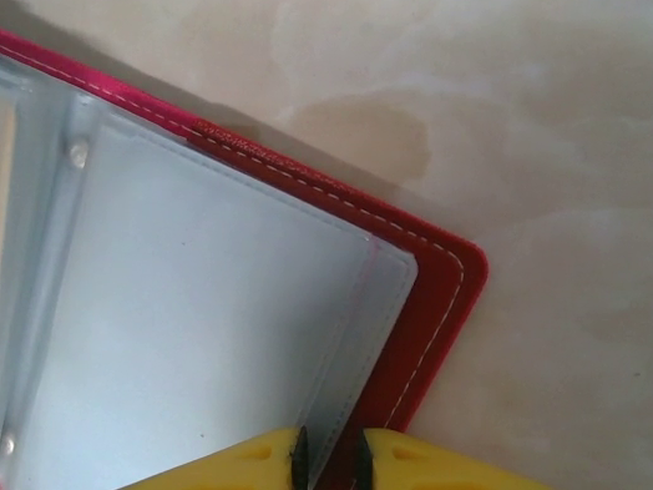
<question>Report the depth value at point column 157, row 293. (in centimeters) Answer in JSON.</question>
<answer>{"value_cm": 9.3}</answer>
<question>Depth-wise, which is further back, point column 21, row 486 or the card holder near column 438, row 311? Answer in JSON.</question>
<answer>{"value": "point column 21, row 486"}</answer>
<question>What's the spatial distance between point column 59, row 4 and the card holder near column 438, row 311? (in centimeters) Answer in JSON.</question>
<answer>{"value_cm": 9.4}</answer>
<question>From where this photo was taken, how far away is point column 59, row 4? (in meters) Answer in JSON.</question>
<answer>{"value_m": 0.098}</answer>
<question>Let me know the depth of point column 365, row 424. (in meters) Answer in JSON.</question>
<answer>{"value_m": 0.089}</answer>
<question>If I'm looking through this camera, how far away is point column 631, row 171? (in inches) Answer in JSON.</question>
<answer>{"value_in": 3.1}</answer>
